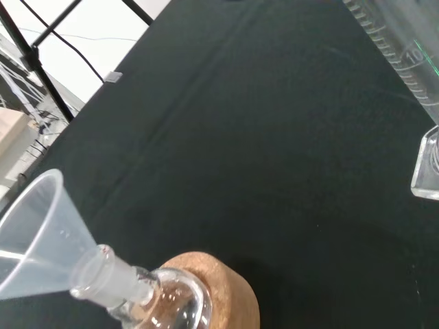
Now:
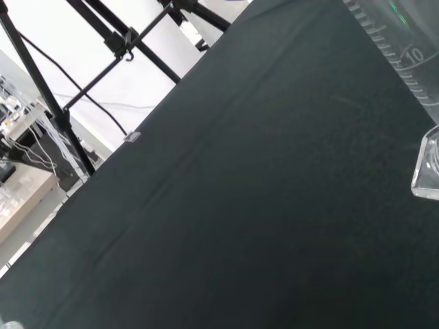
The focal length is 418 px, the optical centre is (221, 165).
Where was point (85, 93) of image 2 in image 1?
[52, 30]
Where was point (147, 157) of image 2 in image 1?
[136, 100]
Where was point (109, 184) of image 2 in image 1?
[98, 125]
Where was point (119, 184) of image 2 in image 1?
[110, 125]
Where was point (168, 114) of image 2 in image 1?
[150, 54]
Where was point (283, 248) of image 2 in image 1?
[290, 182]
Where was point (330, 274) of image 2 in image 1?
[333, 201]
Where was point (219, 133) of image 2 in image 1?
[211, 77]
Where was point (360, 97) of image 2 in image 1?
[348, 48]
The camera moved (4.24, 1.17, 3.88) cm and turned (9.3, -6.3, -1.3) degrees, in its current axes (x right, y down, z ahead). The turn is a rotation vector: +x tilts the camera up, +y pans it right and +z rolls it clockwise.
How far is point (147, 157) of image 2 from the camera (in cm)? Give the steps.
Same point in image 1: (136, 100)
Lens distortion: small
With the camera's turn undone = (136, 100) rotated by (-9.3, 6.3, 1.3) degrees = (185, 168)
Disparity in x = 185 - 147 = 38 px
Pixels from centre = 185 - 221 = -36 px
Depth = (focal length · move right - pixels from centre · move ahead) / disparity = (418 · 4.24 - (-36) · 3.88) / 38 = (1772.32 - (-139.68)) / 38 = 1912 / 38 = 50.3 cm
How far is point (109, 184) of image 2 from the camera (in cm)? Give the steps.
Same point in image 1: (98, 125)
Lens distortion: small
With the camera's turn undone = (98, 125) rotated by (-9.3, 6.3, 1.3) degrees = (147, 191)
Disparity in x = 147 - 109 = 38 px
Pixels from centre = 147 - 221 = -74 px
Depth = (focal length · move right - pixels from centre · move ahead) / disparity = (418 · 4.24 - (-74) · 3.88) / 38 = (1772.32 - (-287.12)) / 38 = 2059.44 / 38 = 54.2 cm
